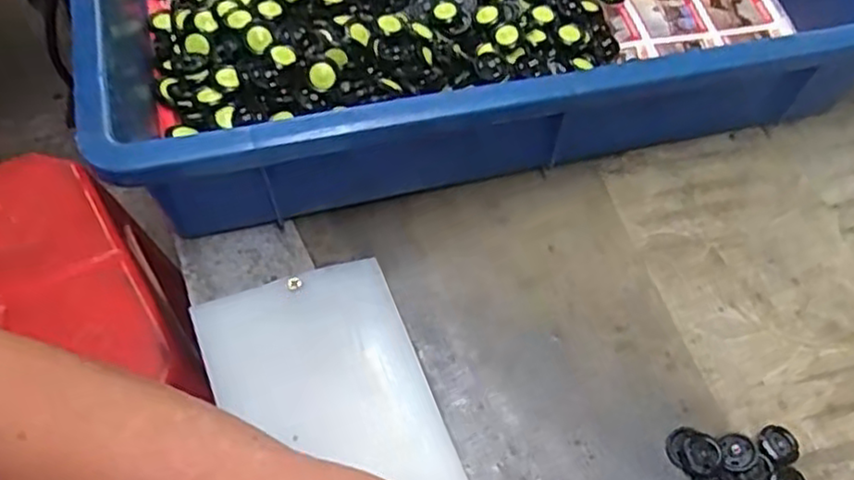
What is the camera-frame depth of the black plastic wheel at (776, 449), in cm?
32.9
